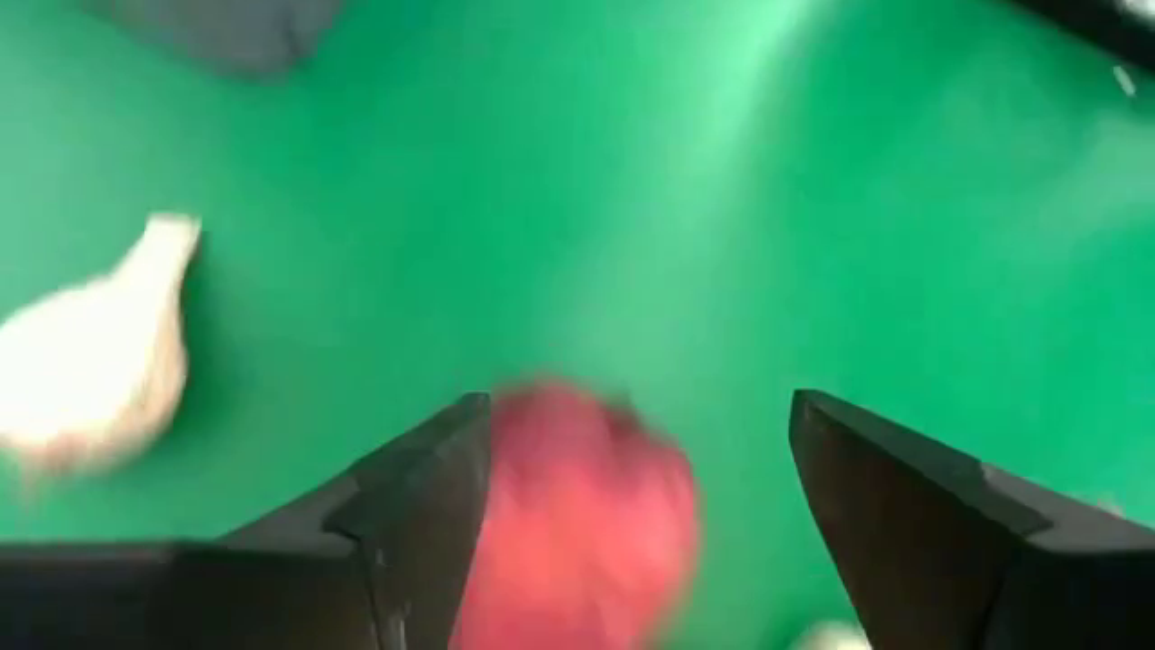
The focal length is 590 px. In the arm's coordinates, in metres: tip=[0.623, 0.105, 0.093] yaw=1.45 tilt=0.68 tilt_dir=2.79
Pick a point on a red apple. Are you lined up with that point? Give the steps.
Red apple: at (578, 531)
Spot straight below the gripper: (606, 437)
Offset right in the image ≈ -0.007 m
Offset up in the image ≈ -0.019 m
Image right, in the arm's axes = (cos(yaw), sin(yaw)) = (cos(1.45), sin(1.45)) = (0.121, 0.993)
Image up, in the arm's axes = (-sin(yaw), cos(yaw)) = (-0.993, 0.121)
Move = offset right × image right + offset up × image up = -0.007 × (0.121, 0.993) + (-0.019) × (-0.993, 0.121) = (0.018, -0.009) m
Target = tip + move = (0.623, 0.105) + (0.018, -0.009) = (0.641, 0.096) m
Length of the move = √(0.018² + (-0.009)²) = 0.02012 m
Lined up (within 0.02 m)? 0.02012 ≥ 0.02, so no
